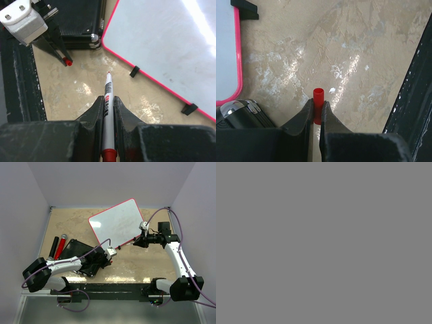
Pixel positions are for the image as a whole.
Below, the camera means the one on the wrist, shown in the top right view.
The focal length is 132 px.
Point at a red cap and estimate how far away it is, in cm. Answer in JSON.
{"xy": [318, 96], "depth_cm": 12.4}
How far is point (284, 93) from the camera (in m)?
0.200
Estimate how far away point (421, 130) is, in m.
0.222
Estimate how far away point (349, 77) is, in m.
0.216
